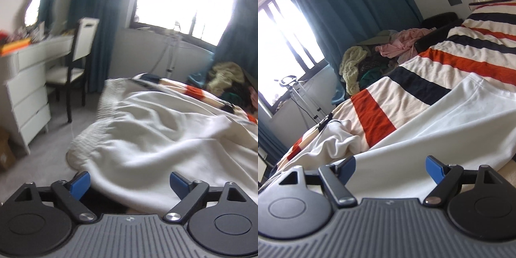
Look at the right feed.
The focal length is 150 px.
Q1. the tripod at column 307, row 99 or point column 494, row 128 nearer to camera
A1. point column 494, row 128

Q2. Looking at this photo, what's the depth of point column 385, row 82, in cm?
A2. 66.3 cm

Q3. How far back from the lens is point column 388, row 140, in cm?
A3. 36.7 cm

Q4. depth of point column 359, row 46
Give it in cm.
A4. 143.6 cm

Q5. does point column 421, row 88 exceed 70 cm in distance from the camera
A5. nope

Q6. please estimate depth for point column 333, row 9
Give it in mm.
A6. 1240 mm

